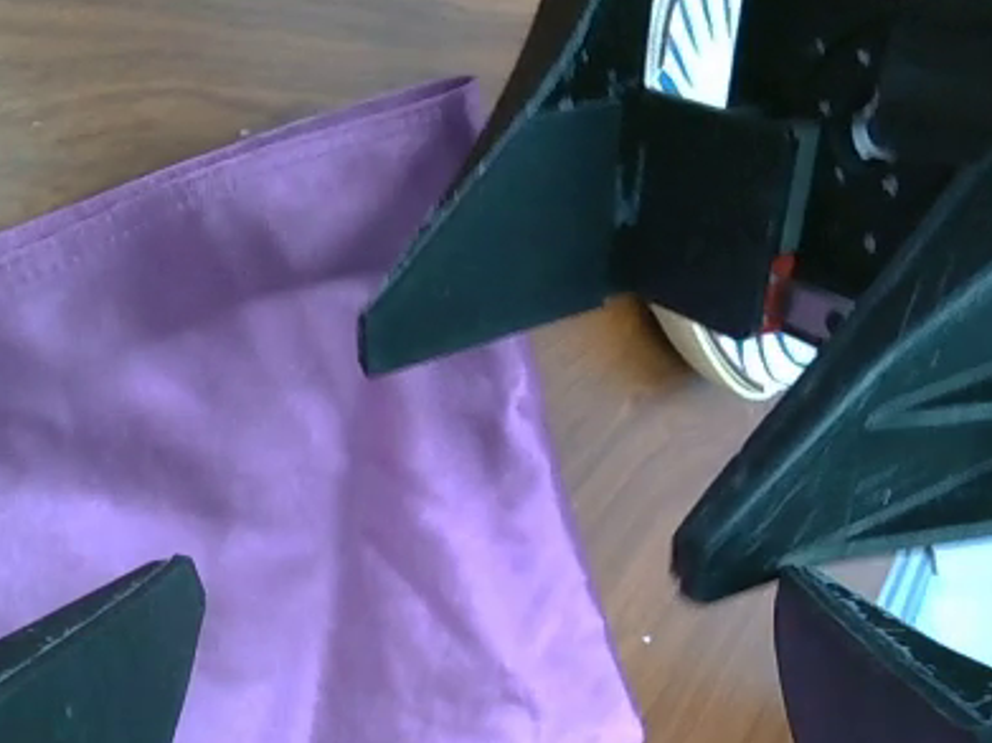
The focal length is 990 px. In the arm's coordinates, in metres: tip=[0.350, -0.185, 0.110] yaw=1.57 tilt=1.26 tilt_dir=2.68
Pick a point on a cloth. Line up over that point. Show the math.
Cloth: pixel (90, 394)
Spot straight below the gripper: (108, 589)
Gap right in the picture: about -0.008 m
Gap up in the picture: about 0.040 m
Picture right, in the arm's axes = (cos(yaw), sin(yaw)) = (cos(1.57), sin(1.57)) = (0.001, 1.000)
Picture up, in the arm's axes = (-sin(yaw), cos(yaw)) = (-1.000, 0.001)
Move = gap right * picture right + gap up * picture up = -0.008 * (0.001, 1.000) + 0.040 * (-1.000, 0.001) = (-0.040, -0.008) m
New position = tip + move = (0.350, -0.185) + (-0.040, -0.008) = (0.310, -0.193) m
Distance to move = sqrt((-0.040)^2 + (-0.008)^2) = 0.041 m
Lined up to begin with (within 0.02 m)? 0.041 >= 0.02, so no
